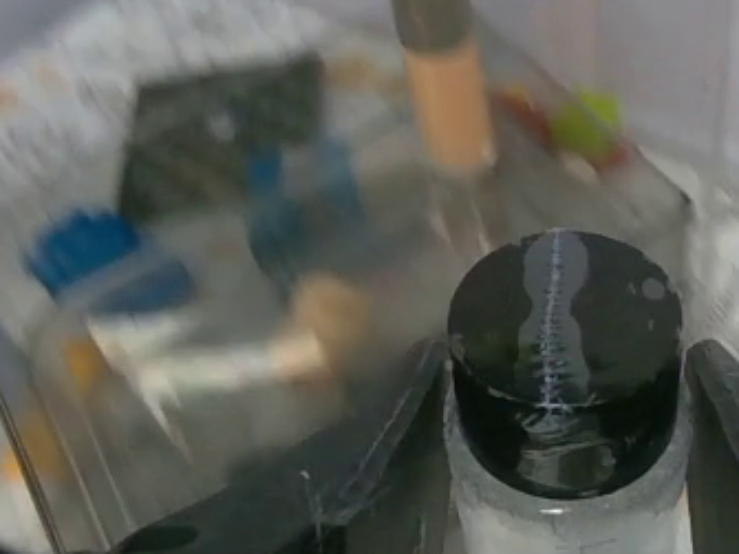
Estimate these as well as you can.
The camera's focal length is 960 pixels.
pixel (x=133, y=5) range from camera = 31 inches
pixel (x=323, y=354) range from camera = 17 inches
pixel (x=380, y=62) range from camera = 27 inches
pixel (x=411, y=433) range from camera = 4 inches
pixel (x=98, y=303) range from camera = 22 inches
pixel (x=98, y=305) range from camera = 22 inches
